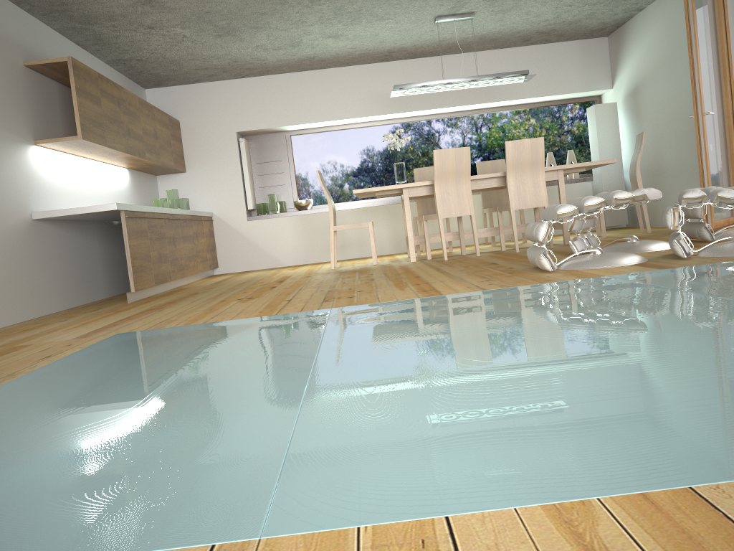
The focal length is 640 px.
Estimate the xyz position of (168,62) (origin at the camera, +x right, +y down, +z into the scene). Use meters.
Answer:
(-2.19, -2.15, 7.03)

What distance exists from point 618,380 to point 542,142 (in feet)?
15.4

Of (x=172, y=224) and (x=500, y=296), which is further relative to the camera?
(x=172, y=224)

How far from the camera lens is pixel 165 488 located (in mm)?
1072

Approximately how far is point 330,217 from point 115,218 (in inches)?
81.6

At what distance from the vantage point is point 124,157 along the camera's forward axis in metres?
6.28

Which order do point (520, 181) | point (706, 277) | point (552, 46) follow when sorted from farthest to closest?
point (552, 46) > point (520, 181) > point (706, 277)

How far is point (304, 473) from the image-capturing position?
1.06 meters

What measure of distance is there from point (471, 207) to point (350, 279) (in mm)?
1598

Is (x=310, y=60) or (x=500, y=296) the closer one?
(x=500, y=296)

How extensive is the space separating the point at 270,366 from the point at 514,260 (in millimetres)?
3304

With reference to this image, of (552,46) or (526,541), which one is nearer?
(526,541)

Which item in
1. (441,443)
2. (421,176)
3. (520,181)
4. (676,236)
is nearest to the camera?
(441,443)

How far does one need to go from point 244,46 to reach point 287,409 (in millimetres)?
6031

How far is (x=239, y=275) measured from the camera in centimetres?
729

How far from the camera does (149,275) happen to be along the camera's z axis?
217 inches

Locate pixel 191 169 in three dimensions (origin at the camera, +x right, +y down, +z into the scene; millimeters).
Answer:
(-2247, -1111, 8146)

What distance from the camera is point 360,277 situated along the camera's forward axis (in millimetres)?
5067

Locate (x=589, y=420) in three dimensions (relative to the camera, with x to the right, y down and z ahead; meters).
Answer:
(0.41, 0.30, 1.16)

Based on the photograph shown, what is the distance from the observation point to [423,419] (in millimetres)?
1281

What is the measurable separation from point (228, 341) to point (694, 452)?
192cm

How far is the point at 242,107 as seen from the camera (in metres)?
8.12

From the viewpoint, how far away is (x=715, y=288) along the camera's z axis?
2475 mm
